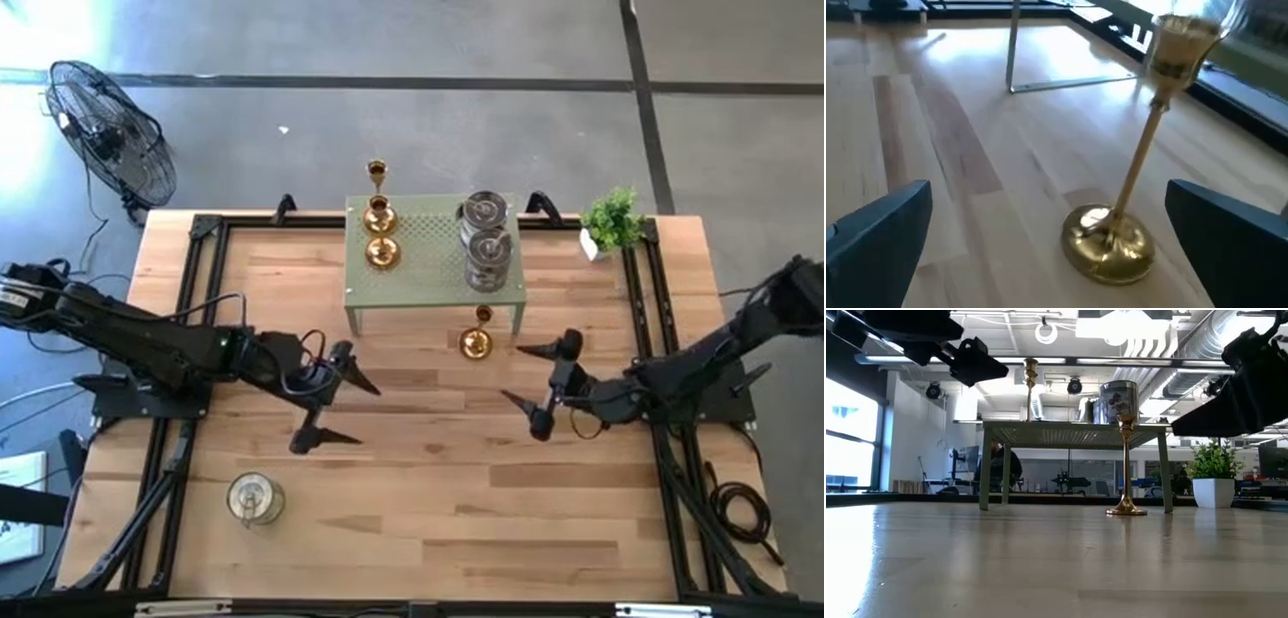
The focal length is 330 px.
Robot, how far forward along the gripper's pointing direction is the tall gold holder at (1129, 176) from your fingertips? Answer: Approx. 8.7 centimeters.
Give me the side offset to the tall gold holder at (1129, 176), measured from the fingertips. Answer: Roughly 5.3 centimeters right.
